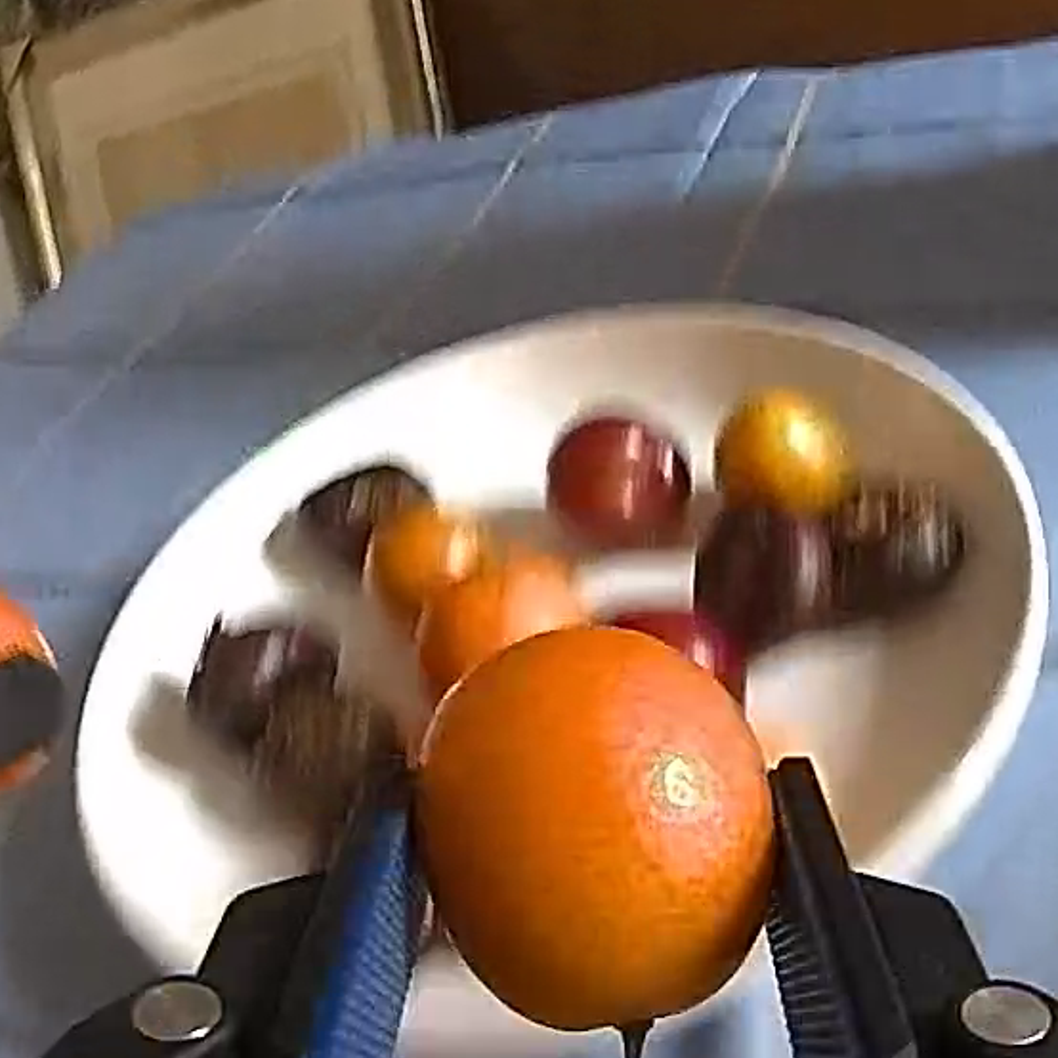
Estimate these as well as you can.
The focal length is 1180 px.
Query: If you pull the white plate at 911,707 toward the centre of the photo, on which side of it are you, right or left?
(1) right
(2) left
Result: (2)
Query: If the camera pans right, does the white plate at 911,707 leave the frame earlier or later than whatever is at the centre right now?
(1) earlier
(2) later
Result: (2)
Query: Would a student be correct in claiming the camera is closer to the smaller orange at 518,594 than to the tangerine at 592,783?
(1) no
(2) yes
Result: (1)
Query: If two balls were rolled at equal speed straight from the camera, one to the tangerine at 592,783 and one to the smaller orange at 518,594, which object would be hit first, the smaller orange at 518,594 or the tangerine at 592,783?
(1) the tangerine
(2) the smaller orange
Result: (1)
